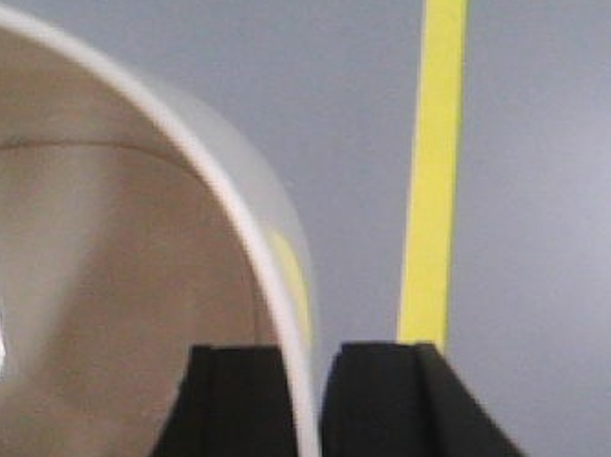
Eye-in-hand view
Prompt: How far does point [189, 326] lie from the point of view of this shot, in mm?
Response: 202 mm.

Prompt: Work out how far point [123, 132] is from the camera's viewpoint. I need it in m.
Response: 0.187 m.

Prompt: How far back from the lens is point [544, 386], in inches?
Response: 42.2 in.

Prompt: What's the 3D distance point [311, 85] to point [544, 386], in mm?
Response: 527 mm.

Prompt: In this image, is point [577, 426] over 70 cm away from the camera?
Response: Yes.

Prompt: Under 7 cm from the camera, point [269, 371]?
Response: No.

